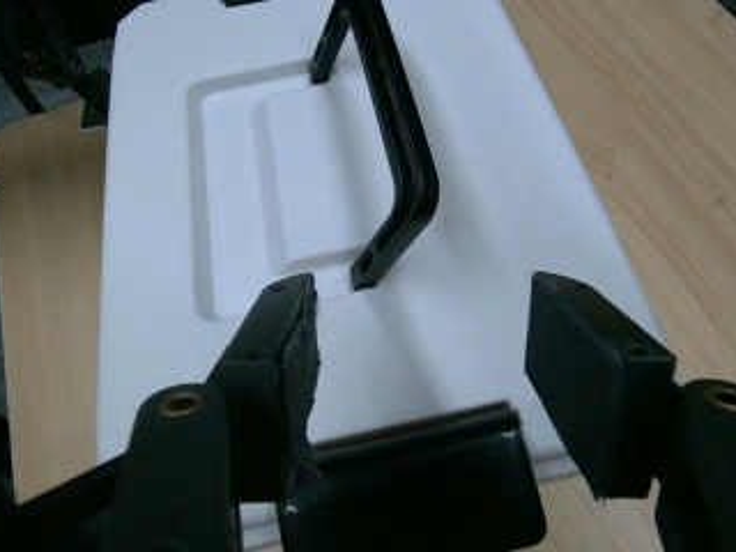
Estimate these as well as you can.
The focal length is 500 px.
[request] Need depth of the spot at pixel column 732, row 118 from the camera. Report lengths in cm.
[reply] Around 35.8 centimetres
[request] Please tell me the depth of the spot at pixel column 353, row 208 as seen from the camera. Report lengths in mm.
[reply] Around 174 millimetres
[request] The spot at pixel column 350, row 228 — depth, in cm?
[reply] Around 17.0 centimetres
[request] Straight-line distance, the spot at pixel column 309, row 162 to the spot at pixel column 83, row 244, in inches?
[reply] Around 9.8 inches
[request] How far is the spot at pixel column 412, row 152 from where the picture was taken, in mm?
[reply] Around 137 millimetres
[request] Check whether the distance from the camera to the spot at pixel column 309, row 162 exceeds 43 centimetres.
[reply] No
